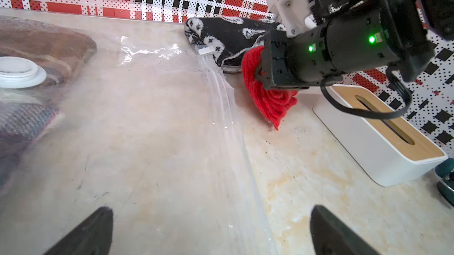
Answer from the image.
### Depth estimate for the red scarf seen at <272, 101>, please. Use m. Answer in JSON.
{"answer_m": 0.324}

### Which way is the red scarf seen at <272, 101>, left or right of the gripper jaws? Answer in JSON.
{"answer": "right"}

